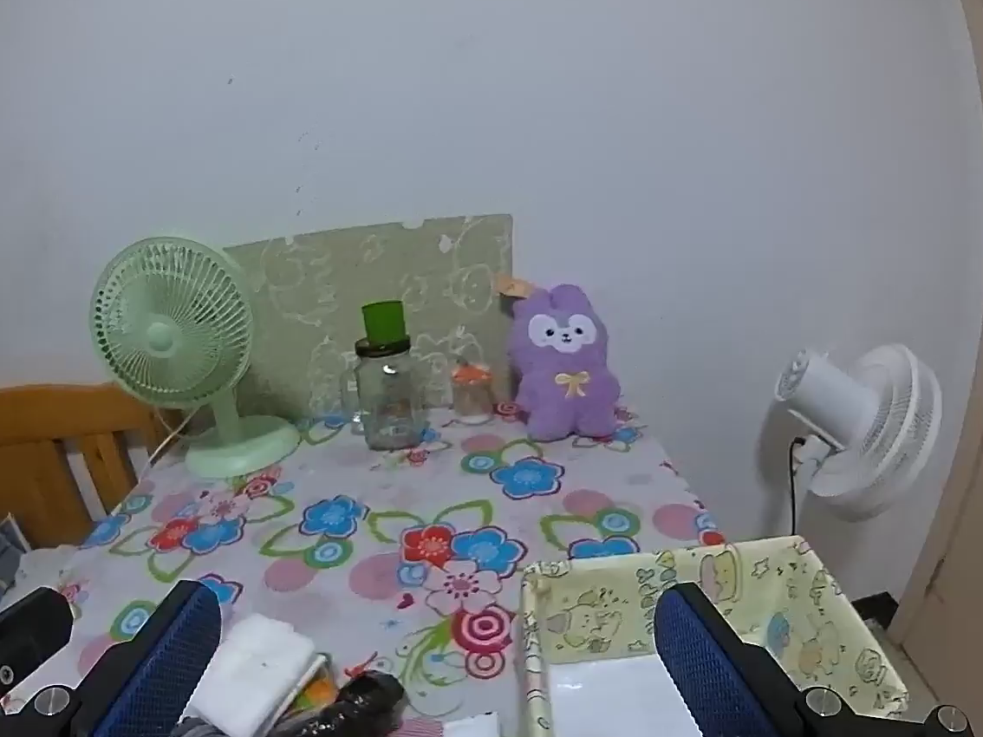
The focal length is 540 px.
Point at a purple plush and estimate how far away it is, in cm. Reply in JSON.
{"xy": [558, 348], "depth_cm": 67.8}
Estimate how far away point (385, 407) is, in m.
0.683
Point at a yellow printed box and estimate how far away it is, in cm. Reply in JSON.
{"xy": [587, 609], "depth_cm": 31.8}
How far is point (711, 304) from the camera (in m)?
0.751
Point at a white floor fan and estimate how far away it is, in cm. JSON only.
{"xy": [871, 414], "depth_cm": 59.7}
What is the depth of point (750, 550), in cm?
29.8
